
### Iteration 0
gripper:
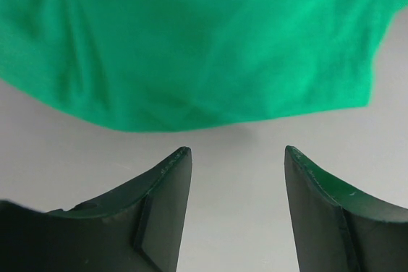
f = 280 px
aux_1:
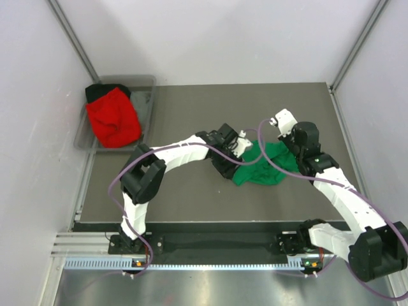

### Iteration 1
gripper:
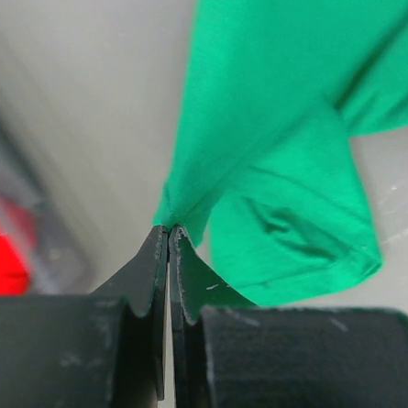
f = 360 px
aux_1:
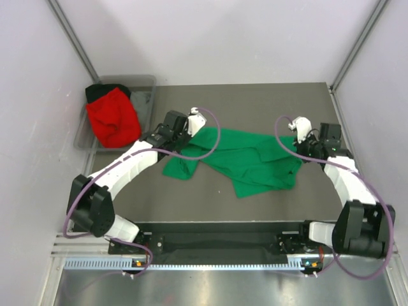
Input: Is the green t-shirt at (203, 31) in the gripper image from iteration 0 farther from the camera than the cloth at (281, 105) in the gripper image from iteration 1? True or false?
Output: false

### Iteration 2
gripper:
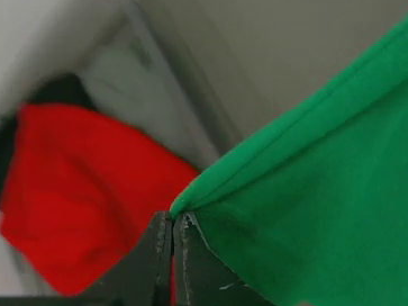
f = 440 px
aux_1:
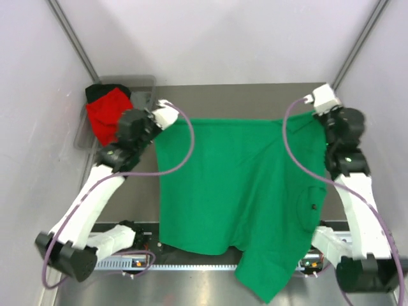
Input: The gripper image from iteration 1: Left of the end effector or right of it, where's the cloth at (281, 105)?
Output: right
